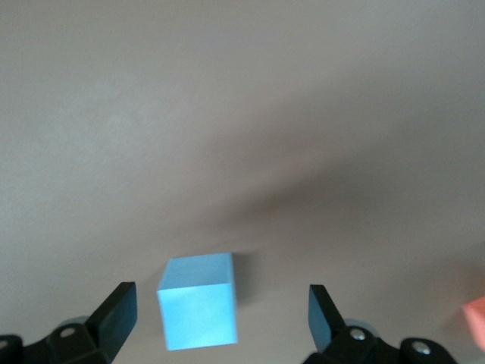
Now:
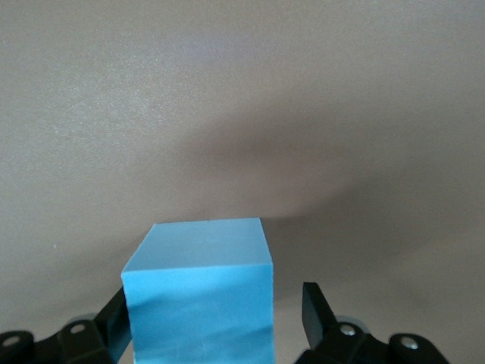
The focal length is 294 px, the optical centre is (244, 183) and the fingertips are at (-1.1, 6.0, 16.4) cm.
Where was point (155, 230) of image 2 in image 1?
[171, 263]
